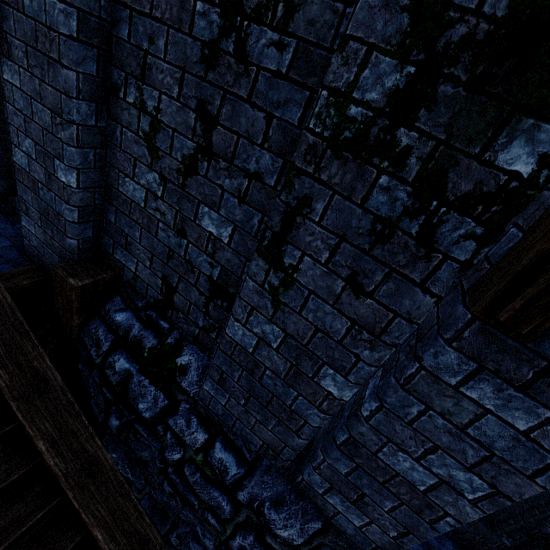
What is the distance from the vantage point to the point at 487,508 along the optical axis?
4.93ft

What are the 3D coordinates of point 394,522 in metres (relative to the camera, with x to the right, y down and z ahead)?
(0.81, 1.68, 1.87)

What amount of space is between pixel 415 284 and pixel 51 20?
2.96 meters

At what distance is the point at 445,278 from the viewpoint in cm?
125

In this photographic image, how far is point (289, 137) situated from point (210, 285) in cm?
137

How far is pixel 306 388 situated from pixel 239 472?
1.15m

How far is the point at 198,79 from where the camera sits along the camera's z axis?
1.85 meters

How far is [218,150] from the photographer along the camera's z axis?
1.95 metres

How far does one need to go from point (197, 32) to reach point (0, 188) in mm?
3485

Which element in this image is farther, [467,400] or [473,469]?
[473,469]

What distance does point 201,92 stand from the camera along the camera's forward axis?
187 centimetres

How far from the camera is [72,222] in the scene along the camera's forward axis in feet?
8.86

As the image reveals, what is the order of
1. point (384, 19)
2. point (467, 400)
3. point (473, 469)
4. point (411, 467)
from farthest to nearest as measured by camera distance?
point (411, 467)
point (473, 469)
point (467, 400)
point (384, 19)

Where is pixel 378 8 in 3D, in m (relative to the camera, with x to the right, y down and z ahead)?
(0.40, -1.03, 1.06)

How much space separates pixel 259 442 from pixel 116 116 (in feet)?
9.87

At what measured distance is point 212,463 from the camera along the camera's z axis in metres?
2.43

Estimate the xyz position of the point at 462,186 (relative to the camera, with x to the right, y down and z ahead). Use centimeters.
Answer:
(76, -36, 111)

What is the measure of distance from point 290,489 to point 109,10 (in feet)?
13.0

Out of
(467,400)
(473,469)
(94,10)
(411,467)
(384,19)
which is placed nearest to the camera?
(384,19)

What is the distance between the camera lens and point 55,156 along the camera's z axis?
2447 millimetres

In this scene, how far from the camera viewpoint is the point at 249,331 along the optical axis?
196 centimetres

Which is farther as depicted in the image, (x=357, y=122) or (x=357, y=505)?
(x=357, y=505)

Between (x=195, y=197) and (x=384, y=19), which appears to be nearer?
(x=384, y=19)
